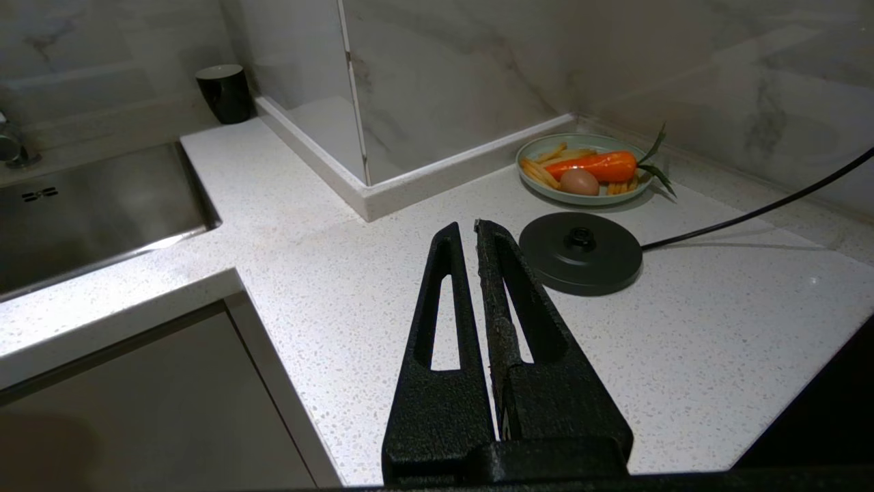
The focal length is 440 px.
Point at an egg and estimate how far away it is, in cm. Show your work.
Pixel: (578, 180)
Edges: (560, 182), (598, 182)
Size in pixels = 598 - 560 = 38 px
True size ~ 4.9 cm
Distance = focal length * true size / size in pixels = 440 * 4.9 / 38 = 56.7 cm
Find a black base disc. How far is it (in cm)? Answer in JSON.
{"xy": [584, 253], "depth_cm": 49.0}
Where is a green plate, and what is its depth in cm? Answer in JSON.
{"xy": [578, 141], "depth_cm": 71.0}
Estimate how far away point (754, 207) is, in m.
0.56
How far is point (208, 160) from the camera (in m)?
0.75
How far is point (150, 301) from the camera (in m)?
0.49
